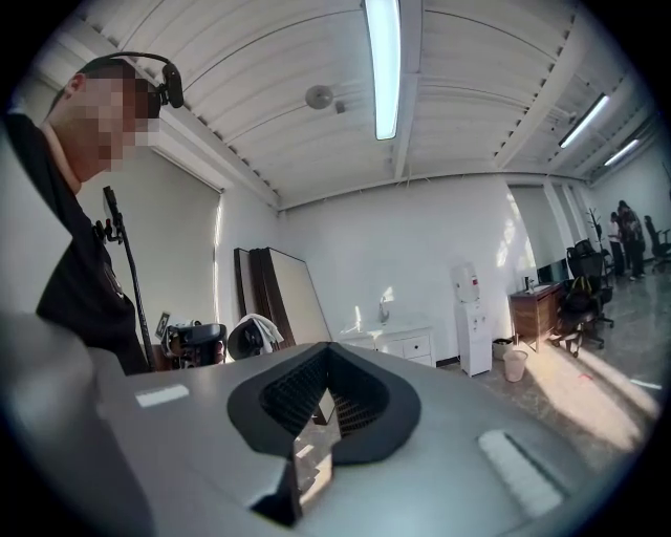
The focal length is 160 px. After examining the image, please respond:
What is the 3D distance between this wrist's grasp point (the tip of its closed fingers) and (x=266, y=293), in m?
1.510

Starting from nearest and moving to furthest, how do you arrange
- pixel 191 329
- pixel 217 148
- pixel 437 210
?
pixel 191 329, pixel 217 148, pixel 437 210

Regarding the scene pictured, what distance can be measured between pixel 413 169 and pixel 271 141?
6.582 feet

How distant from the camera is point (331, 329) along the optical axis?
2.151 metres

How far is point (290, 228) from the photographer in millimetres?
2596

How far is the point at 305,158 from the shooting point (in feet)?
5.965

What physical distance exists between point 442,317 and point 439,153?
2349mm

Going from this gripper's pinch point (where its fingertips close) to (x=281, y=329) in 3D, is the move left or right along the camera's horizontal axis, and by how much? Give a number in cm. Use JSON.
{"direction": "left", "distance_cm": 43.5}

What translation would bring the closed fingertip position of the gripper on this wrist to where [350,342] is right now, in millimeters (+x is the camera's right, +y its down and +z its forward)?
(243, 817, 1509)

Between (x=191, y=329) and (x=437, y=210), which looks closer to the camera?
(x=191, y=329)

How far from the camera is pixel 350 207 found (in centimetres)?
238.6

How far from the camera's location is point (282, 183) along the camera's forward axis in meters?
2.206

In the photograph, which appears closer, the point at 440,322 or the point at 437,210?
the point at 440,322

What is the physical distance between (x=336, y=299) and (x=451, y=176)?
275.2 cm

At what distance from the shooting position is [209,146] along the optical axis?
1112 mm

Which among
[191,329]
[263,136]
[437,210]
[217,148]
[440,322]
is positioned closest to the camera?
[191,329]

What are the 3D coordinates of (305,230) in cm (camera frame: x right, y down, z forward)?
(-38.3, -53.9, 251.7)

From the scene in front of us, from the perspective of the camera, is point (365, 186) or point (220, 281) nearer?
point (220, 281)

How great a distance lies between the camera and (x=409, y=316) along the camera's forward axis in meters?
1.919

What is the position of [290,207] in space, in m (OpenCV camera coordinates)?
(-0.675, -0.994, 2.661)

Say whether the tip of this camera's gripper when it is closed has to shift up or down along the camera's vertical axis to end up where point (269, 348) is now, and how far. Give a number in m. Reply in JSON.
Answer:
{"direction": "down", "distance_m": 0.399}

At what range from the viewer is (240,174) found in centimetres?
161.5

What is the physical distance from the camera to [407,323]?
1.787 meters

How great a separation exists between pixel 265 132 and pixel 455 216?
107.68 inches

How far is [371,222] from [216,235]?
80.33 inches

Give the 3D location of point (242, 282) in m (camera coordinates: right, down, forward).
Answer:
(-0.843, 0.189, 1.423)

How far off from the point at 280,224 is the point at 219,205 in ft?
3.635
